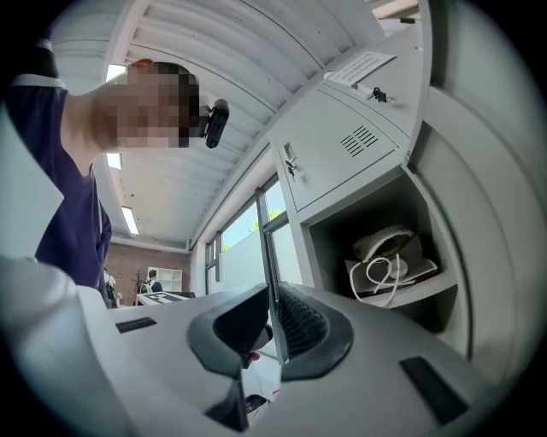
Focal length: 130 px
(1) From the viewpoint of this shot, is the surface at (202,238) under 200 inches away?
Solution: Yes.
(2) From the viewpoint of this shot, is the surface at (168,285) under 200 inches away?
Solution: Yes.
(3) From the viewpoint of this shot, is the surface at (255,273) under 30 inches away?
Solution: No.
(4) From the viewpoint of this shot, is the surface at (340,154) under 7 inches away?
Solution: No.
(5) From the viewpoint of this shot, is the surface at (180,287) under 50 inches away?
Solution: No.
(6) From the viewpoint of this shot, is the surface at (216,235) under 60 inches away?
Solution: No.
